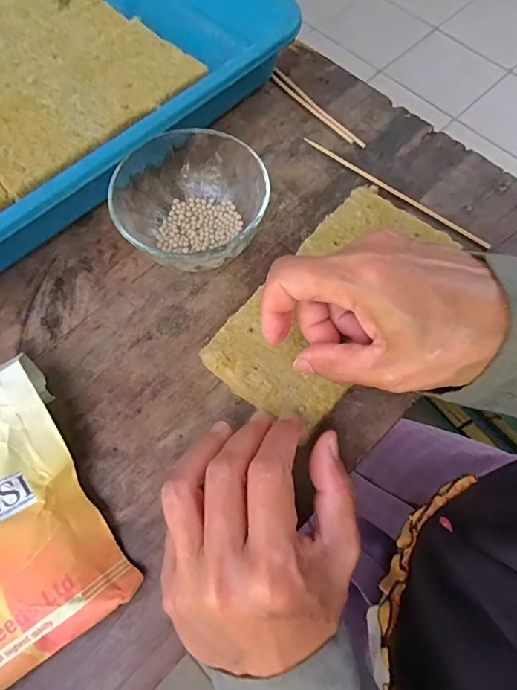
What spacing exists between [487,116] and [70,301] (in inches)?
56.36

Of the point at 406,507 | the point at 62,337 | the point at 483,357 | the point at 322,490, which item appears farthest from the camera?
the point at 406,507

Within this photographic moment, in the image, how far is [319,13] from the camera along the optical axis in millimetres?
1407

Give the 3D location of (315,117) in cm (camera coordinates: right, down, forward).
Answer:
(4.3, -17.0, 32.5)

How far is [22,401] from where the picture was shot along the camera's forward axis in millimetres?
221

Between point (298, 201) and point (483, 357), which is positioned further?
point (298, 201)

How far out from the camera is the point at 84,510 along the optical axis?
0.710ft

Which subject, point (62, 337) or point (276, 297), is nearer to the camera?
point (276, 297)

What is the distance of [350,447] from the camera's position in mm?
238

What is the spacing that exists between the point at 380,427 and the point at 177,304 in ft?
0.47

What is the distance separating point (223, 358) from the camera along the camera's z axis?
23.6 centimetres

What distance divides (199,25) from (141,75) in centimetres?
12.3

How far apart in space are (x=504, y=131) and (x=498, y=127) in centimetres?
2.0

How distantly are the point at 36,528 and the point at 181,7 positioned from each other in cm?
40.3

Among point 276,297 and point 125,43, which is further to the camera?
point 125,43

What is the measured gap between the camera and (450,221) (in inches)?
11.27

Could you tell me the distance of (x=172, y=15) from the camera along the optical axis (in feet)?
1.21

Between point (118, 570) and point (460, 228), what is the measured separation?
28.2cm

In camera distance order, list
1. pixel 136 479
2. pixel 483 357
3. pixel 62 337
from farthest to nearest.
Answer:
pixel 62 337 → pixel 136 479 → pixel 483 357

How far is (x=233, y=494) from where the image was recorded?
0.578ft

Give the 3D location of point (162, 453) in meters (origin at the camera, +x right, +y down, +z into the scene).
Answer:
(-0.053, 0.060, 0.239)

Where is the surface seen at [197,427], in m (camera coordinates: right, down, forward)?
(-0.034, 0.046, 0.243)

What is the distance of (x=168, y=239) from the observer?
27.5 centimetres
